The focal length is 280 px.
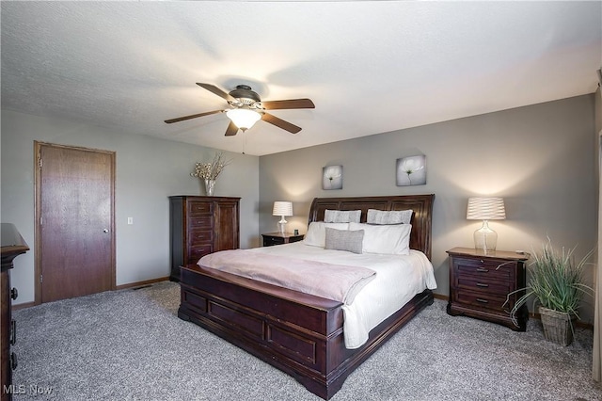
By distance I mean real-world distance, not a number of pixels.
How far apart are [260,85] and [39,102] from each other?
8.78 feet

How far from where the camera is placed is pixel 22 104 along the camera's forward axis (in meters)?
3.34

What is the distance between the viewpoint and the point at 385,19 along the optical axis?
1.84m

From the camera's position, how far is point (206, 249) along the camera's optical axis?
5.04 metres

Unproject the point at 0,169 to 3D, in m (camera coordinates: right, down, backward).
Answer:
(-3.71, -0.38, -3.50)

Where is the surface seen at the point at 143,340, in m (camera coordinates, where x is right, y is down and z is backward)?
(-1.53, 1.35, -2.75)

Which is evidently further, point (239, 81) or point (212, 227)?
point (212, 227)

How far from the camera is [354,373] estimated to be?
2.22 meters

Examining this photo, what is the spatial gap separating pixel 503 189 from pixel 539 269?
1031 mm

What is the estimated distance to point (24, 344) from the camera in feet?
8.74

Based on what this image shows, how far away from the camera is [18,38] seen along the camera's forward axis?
2.04 m

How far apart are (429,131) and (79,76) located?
13.9 ft

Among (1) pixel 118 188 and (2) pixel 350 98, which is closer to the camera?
(2) pixel 350 98

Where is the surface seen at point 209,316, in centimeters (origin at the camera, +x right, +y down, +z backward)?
(-94, 120, -292)

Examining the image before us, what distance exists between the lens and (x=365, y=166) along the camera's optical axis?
4.84 metres

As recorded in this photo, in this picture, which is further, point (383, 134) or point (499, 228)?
point (383, 134)

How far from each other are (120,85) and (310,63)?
6.32ft

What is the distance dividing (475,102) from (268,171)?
422 cm

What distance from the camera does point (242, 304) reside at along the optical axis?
2.59 metres

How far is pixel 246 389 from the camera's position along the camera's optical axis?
2.03 meters

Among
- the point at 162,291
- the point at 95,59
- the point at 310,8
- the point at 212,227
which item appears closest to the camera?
the point at 310,8

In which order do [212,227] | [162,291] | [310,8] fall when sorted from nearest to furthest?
[310,8], [162,291], [212,227]

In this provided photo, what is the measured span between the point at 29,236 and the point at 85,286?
3.24 ft
